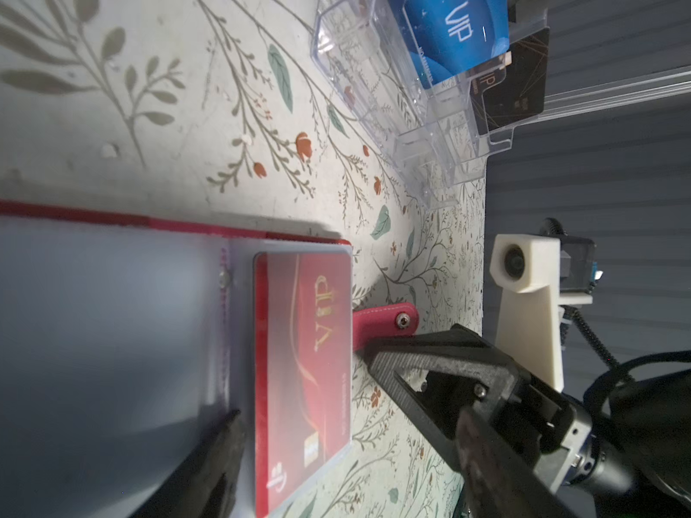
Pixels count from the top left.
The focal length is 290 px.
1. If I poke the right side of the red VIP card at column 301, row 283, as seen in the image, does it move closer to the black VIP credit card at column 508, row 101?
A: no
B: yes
A
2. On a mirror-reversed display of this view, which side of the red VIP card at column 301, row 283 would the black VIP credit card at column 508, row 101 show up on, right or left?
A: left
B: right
A
